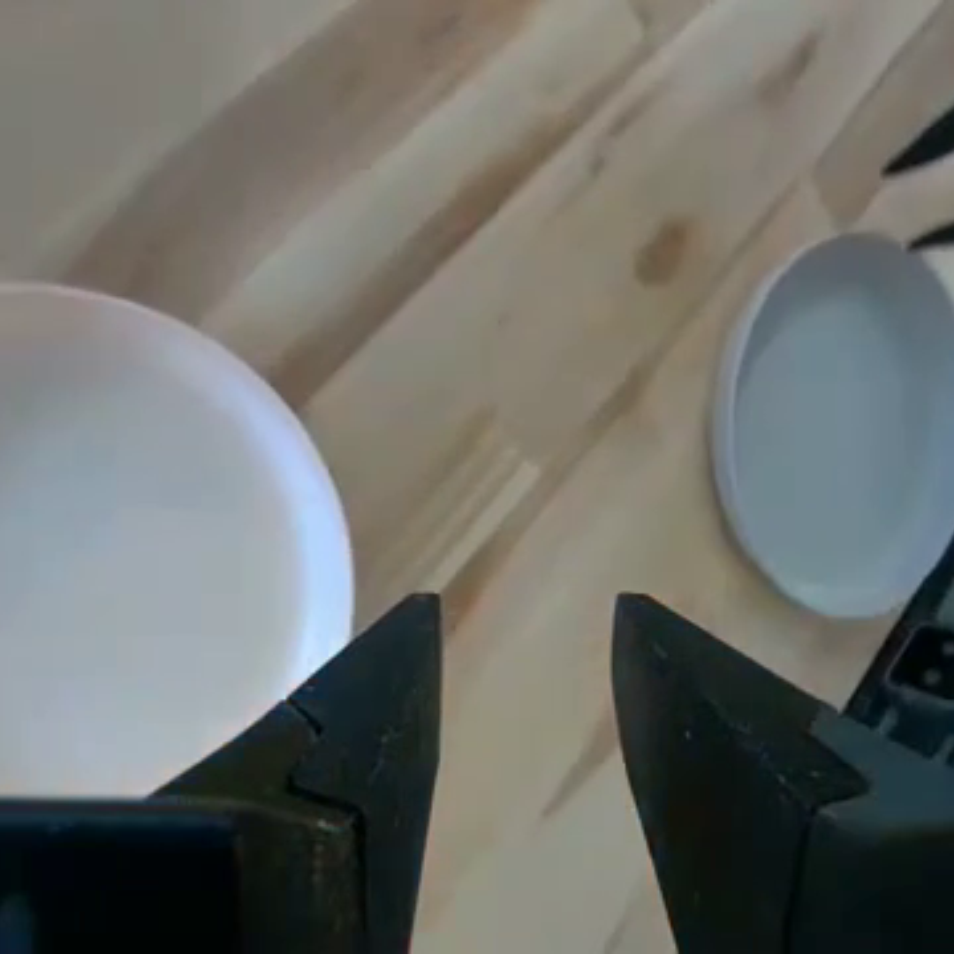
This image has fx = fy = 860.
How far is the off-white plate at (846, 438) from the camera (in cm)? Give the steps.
Physical size ≈ 18.6 cm
Edge pixels: (848, 237), (848, 616)
Apparent size = 616 - 237 = 379 px
Distance from the camera = focal length × physical size / apparent size = 860 × 18.6 / 379 = 42.2 cm
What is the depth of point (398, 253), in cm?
31.1
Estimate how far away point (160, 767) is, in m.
0.277
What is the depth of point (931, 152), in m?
0.361
